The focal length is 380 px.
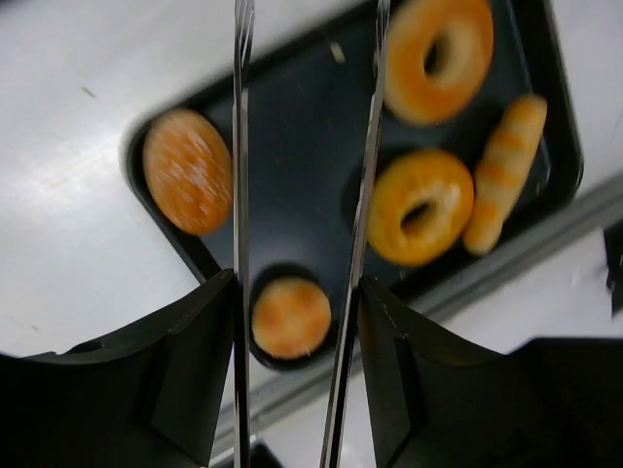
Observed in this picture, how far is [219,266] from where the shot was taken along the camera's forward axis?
31.1 cm

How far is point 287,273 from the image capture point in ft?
1.073

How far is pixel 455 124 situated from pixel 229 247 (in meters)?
0.216

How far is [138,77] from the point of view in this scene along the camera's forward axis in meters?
0.257

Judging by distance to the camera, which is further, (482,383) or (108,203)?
(108,203)

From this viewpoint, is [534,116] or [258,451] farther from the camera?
[258,451]

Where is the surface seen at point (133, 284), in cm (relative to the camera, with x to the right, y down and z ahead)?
(-13.9, 3.6, 29.8)

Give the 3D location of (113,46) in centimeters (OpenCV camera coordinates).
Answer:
(-13.0, -12.5, 24.8)

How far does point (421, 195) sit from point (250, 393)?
9.31 inches

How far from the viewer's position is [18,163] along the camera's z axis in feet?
0.834

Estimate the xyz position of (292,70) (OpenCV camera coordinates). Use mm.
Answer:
(-14, -122, 279)

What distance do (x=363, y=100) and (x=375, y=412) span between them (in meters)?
0.249

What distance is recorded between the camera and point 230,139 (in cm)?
28.3

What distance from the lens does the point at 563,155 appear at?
13.80 inches

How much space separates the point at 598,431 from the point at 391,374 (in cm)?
5.7

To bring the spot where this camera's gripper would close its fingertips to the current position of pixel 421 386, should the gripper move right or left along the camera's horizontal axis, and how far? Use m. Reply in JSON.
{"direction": "right", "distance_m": 0.024}

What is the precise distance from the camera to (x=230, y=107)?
0.277 metres

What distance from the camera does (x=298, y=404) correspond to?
37.3 centimetres

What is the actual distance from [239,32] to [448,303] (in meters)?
0.305

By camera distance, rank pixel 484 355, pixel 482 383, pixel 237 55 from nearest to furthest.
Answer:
1. pixel 482 383
2. pixel 484 355
3. pixel 237 55

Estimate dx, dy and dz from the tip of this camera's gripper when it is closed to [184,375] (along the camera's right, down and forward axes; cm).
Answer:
(-2.4, 1.6, -5.9)

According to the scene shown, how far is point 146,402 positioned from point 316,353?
280 mm

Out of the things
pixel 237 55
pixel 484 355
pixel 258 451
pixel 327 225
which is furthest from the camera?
pixel 258 451

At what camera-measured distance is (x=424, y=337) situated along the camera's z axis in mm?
83

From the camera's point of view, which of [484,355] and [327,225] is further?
[327,225]

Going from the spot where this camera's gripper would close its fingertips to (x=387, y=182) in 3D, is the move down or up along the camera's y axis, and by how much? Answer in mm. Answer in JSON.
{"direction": "up", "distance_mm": 59}

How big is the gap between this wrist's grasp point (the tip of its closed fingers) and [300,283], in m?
0.161
